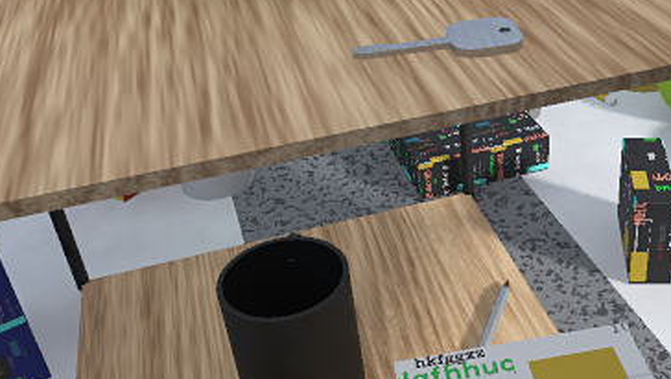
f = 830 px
Operator: Find the distance between the key located at [458, 41] and pixel [459, 183]. Measure in inches. Roughly is fine.
Robot: My estimate is 16 in.
Operator: What is the Euclidean distance between pixel [408, 21] and pixel [146, 67], in inches? Roughly is fine.
Robot: Straight line: 3 in.
Operator: How far from the camera would you say pixel [454, 269] is, in inches? Roughly is fine.
Robot: 23 in, roughly.
Operator: How far from pixel [454, 269] is pixel [583, 30], in inches? Roughly is fine.
Robot: The distance is about 13 in.
Operator: Range to pixel [386, 89], in inches? Roughly is fine.
Robot: Approximately 10 in.
Operator: how far away is the key located at [458, 41] from the camera in this shot
Measure in inches. Roughly is fine.
Robot: 10 in or so.
